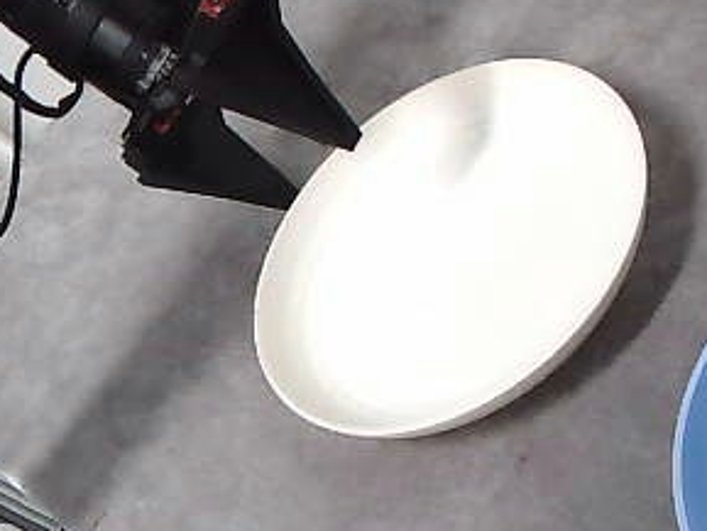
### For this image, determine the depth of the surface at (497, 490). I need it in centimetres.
43.1 centimetres

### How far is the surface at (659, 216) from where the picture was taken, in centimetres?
46.0 centimetres

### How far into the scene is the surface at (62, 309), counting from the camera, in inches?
27.1 inches

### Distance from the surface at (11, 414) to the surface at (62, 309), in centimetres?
7.2 centimetres

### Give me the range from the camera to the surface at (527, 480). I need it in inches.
16.8 inches

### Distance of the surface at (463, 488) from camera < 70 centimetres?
yes

